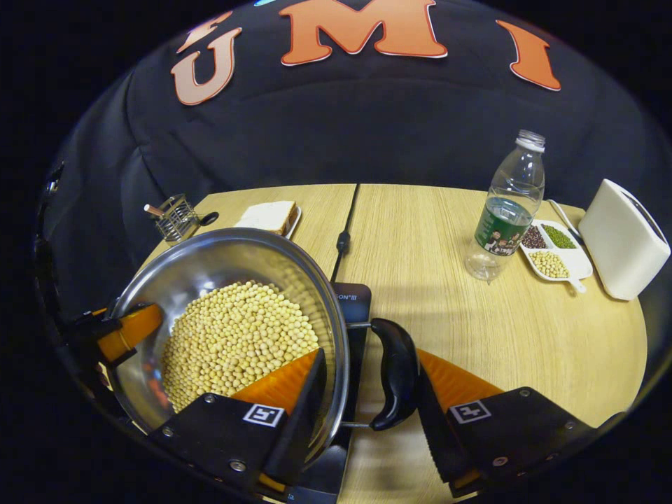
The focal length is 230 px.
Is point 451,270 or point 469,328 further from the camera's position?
point 451,270

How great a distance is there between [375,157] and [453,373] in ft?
1.74

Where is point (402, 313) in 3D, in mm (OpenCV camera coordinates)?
(80, 86, 253)

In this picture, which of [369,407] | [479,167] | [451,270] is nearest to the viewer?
[369,407]

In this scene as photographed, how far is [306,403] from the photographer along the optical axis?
0.08 m

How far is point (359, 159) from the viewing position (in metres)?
0.51

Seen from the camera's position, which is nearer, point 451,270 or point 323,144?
point 451,270

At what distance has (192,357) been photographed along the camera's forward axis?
0.17 meters

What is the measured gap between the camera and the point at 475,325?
21.7 centimetres

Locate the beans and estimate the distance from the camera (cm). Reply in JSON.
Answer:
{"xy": [237, 339], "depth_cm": 18.6}

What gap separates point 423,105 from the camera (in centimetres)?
36.2

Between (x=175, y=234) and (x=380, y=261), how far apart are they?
41.1cm

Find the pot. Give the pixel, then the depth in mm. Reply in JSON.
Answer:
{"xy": [227, 280], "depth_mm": 235}

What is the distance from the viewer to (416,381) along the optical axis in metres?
0.10

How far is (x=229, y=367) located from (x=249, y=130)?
1.893ft

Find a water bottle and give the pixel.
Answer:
(510, 210)

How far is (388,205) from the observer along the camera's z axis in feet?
1.38

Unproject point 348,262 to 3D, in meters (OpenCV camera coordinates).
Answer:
(0.019, 0.017, 0.330)

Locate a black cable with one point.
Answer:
[342,238]

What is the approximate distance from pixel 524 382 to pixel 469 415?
206 millimetres

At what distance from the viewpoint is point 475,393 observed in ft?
0.22

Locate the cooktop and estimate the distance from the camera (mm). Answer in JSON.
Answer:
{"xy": [352, 307], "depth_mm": 205}

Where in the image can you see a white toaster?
(622, 238)
